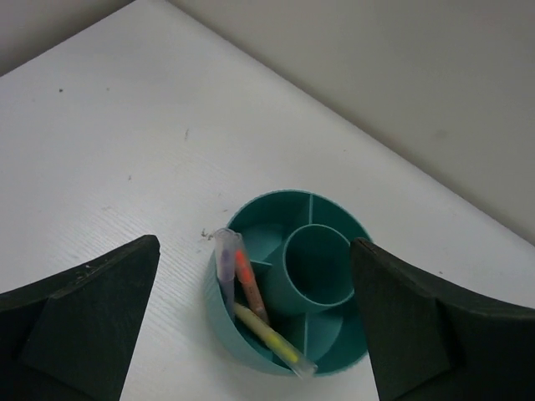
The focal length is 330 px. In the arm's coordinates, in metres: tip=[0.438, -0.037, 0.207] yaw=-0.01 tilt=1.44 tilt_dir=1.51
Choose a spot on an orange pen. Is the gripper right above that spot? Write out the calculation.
Orange pen: pixel (244, 271)
Where the gripper would land: (189, 322)
Gap right in the picture: about 0.023 m
Gap up in the picture: about 0.020 m
Picture right, in the arm's axes = (cos(yaw), sin(yaw)) = (cos(-0.01), sin(-0.01)) = (1.000, -0.010)
Picture up, in the arm's axes = (-sin(yaw), cos(yaw)) = (0.010, 1.000)
Move = gap right * picture right + gap up * picture up = 0.023 * (1.000, -0.010) + 0.020 * (0.010, 1.000) = (0.023, 0.020) m
Target = tip + move = (0.438, -0.037) + (0.023, 0.020) = (0.461, -0.017) m
Distance to move = sqrt(0.023^2 + 0.020^2) = 0.030 m
Lined up (within 0.02 m)? 0.030 >= 0.02, so no
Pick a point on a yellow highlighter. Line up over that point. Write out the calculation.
Yellow highlighter: pixel (303, 368)
Where the gripper would land: (189, 322)
Gap right in the picture: about 0.061 m
Gap up in the picture: about -0.043 m
Picture right, in the arm's axes = (cos(yaw), sin(yaw)) = (cos(-0.01), sin(-0.01)) = (1.000, -0.010)
Picture up, in the arm's axes = (-sin(yaw), cos(yaw)) = (0.010, 1.000)
Move = gap right * picture right + gap up * picture up = 0.061 * (1.000, -0.010) + (-0.043) * (0.010, 1.000) = (0.061, -0.044) m
Target = tip + move = (0.438, -0.037) + (0.061, -0.044) = (0.499, -0.081) m
Distance to move = sqrt(0.061^2 + (-0.044)^2) = 0.075 m
Lined up already (within 0.02 m)? 0.075 >= 0.02, so no
